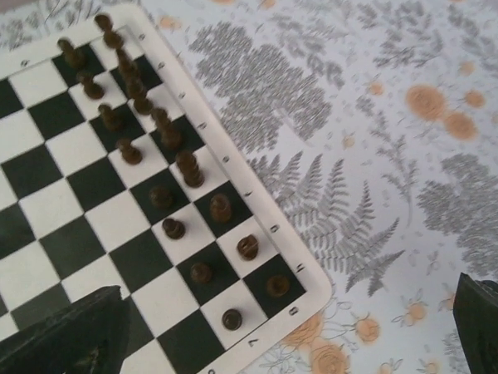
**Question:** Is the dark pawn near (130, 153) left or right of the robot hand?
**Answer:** left

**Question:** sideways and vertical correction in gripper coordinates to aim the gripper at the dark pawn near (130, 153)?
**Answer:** 13.9cm left, 3.5cm down

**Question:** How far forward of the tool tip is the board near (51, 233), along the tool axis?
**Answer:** 15.2cm

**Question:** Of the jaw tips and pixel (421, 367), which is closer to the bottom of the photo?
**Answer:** pixel (421, 367)

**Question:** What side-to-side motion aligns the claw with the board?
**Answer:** 19.2cm left

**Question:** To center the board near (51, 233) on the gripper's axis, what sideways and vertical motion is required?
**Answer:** 19.2cm left, 8.5cm down

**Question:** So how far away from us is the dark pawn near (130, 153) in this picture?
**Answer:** 29.0cm

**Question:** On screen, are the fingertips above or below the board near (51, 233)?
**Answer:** below

